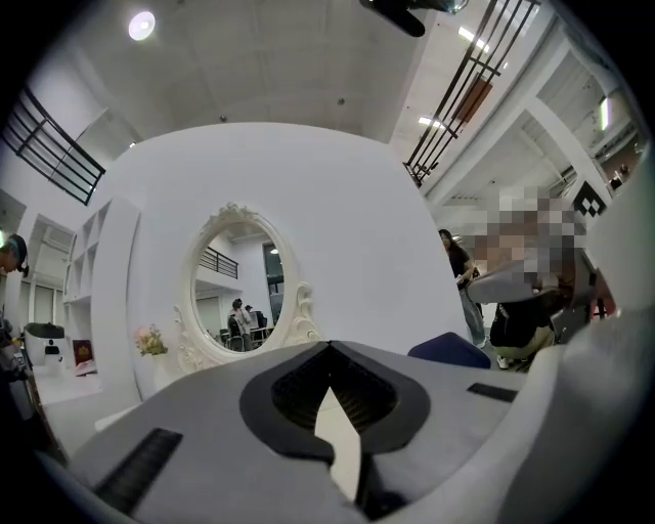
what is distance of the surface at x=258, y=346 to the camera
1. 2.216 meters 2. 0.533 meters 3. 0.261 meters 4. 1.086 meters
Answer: 2
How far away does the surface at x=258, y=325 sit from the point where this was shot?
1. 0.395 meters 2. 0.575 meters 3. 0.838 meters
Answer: 2
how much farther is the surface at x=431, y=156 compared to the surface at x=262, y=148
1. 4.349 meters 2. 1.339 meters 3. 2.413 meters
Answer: 3
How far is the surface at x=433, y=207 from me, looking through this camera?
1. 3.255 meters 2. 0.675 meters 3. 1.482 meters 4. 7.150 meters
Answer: 1
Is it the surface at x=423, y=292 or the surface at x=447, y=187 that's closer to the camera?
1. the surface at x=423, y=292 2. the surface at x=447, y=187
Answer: 1
